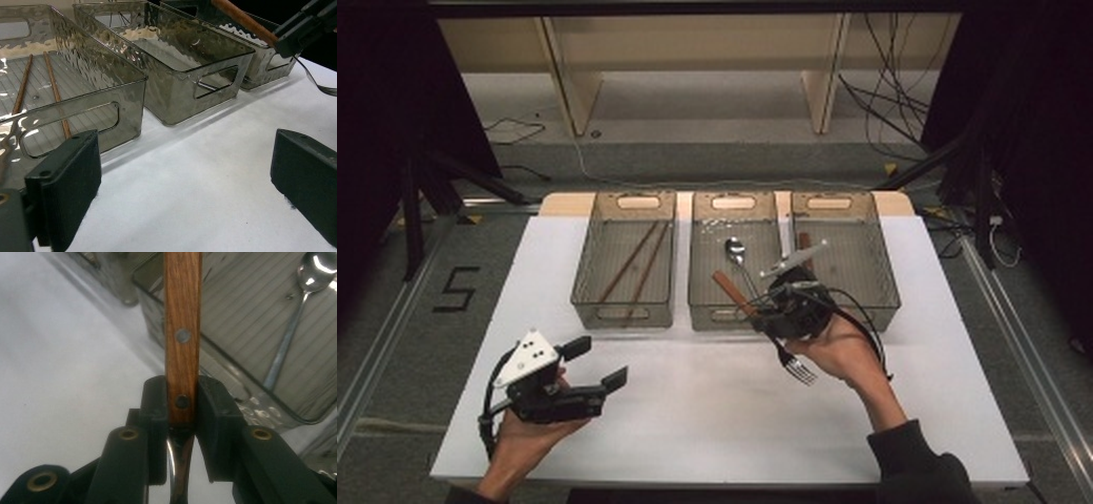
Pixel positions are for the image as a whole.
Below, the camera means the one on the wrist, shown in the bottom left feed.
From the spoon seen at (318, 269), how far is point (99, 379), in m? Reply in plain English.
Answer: It comes to 0.234 m.
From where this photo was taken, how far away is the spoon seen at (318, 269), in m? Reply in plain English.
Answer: Close to 0.234 m.
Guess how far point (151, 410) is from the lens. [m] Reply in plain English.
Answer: Roughly 0.075 m.
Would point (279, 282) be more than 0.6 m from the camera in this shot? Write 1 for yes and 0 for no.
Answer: 0
